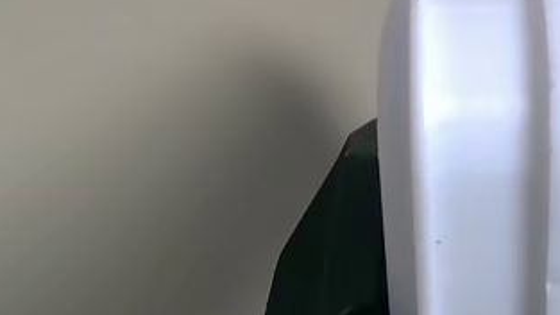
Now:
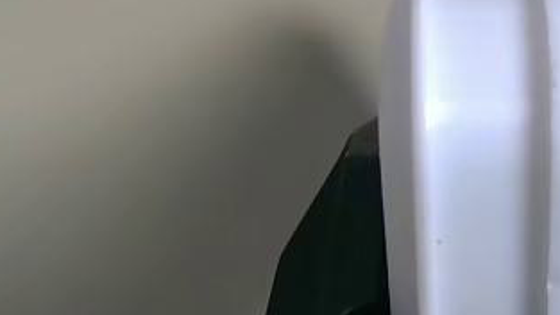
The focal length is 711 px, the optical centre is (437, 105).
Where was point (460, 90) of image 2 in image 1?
moved
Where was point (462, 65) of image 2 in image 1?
moved
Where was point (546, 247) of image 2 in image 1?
moved
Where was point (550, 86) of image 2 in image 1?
moved
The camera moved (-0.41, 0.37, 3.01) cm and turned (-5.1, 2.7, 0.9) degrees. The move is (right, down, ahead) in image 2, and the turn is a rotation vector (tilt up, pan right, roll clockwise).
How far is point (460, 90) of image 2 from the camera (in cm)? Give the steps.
Same point in image 1: it moved, so can't triangulate
Depth ≈ 7.2 cm
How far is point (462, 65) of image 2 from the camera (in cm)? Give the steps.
Same point in image 1: it moved, so can't triangulate
Depth ≈ 7.2 cm
